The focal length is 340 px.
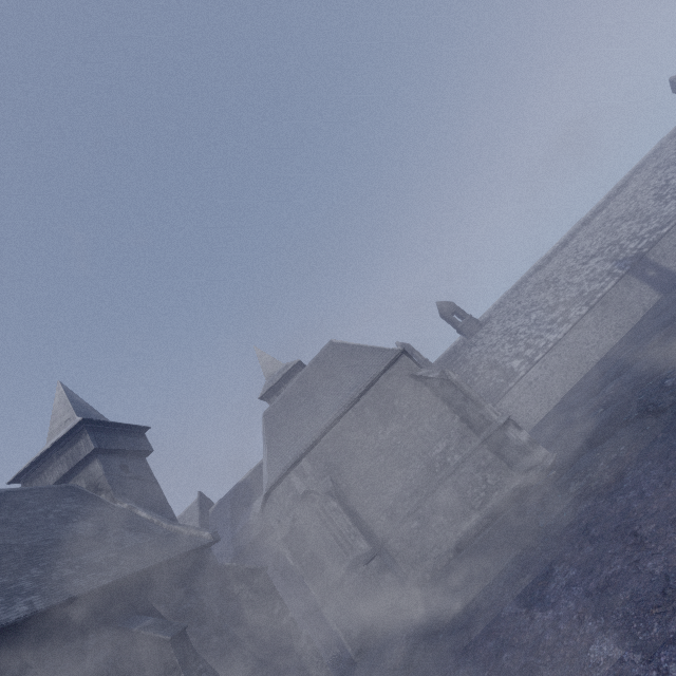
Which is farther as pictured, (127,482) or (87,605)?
(127,482)

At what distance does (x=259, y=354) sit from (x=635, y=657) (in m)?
28.3

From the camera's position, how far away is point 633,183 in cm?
3328

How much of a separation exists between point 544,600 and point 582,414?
39.3 ft

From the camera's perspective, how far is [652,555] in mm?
5750

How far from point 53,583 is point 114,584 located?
1403 millimetres

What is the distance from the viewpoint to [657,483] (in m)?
7.23

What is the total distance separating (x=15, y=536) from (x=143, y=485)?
673cm

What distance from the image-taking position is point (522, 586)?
8.23 m

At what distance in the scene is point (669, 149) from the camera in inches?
1308

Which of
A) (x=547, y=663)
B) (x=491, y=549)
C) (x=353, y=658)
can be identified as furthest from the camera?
(x=353, y=658)

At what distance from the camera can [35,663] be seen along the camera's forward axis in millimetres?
7133

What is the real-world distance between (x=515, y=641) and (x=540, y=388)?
21212 mm

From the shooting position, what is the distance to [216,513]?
25.7 meters

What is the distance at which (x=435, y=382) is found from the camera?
15.2 meters

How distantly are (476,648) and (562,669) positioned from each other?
9.81ft

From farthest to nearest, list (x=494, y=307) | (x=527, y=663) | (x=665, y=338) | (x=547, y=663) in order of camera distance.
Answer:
(x=494, y=307) → (x=665, y=338) → (x=527, y=663) → (x=547, y=663)

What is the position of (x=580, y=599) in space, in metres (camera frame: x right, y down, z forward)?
(4.50, 4.85, 6.27)

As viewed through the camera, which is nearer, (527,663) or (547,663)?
(547,663)

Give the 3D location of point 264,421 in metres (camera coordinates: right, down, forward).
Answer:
(-4.66, 5.33, 21.47)

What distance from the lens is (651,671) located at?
4.24 metres

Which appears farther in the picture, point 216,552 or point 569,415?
point 216,552

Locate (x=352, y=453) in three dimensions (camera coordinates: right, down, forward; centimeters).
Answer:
(69, 560, 1638)
